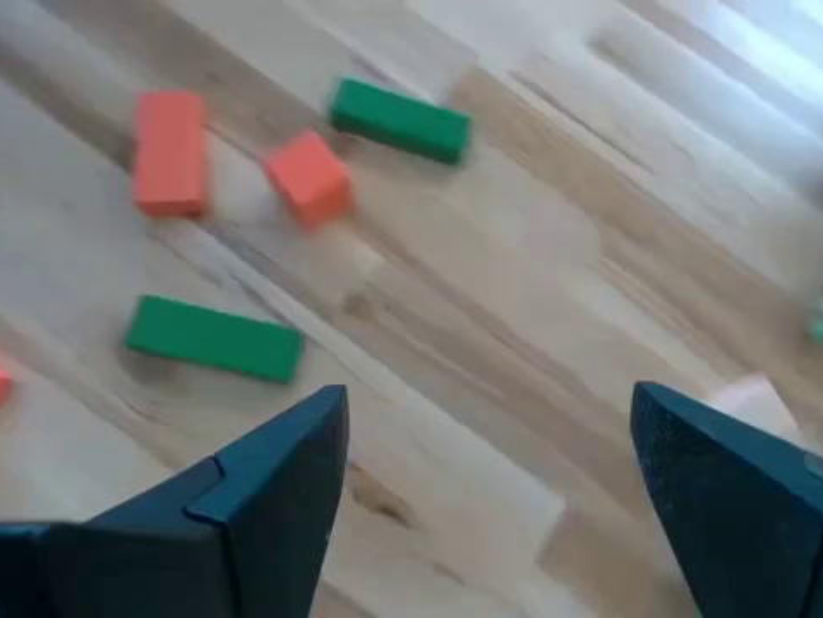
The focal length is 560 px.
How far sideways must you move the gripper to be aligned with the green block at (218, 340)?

It comes to 11.5 centimeters left.

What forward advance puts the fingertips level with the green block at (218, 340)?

13.9 centimeters ahead.

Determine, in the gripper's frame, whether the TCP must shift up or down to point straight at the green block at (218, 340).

You'd move down.

